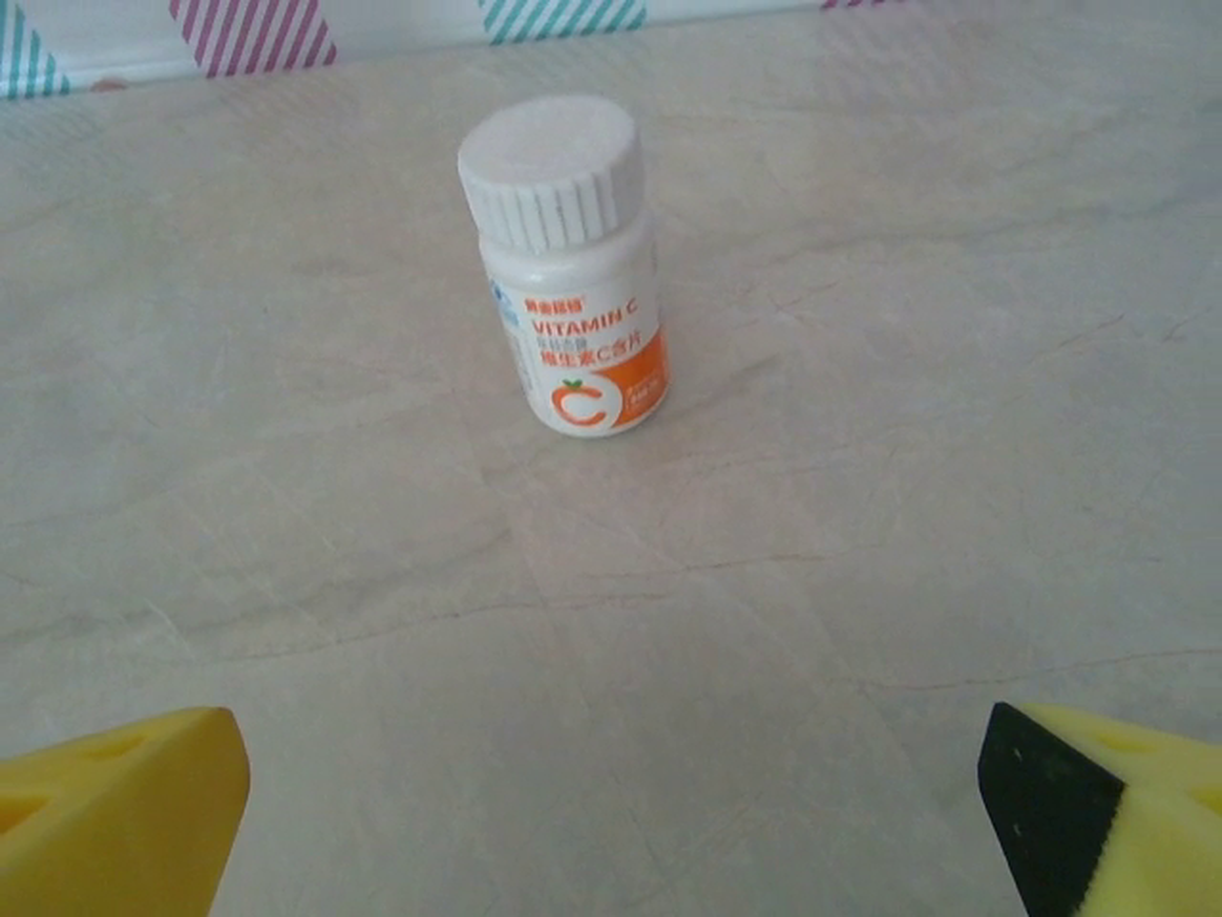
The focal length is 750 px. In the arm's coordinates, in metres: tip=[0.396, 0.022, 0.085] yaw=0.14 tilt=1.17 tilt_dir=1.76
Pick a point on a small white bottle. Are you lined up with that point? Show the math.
Small white bottle: pixel (554, 167)
Spot straight below the gripper: (657, 874)
Offset right in the picture ≈ -0.010 m
Offset up in the picture ≈ 0.120 m
Picture right, in the arm's axes = (cos(yaw), sin(yaw)) = (cos(0.14), sin(0.14)) = (0.990, 0.140)
Picture up, in the arm's axes = (-sin(yaw), cos(yaw)) = (-0.140, 0.990)
Move = offset right × picture right + offset up × picture up = -0.010 × (0.990, 0.140) + 0.120 × (-0.140, 0.990) = (-0.027, 0.117) m
New position = tip + move = (0.396, 0.022) + (-0.027, 0.117) = (0.369, 0.139) m
Distance to move = √((-0.027)² + 0.117²) = 0.120 m
Lined up (within 0.02 m)? 0.120 ≥ 0.02, so no
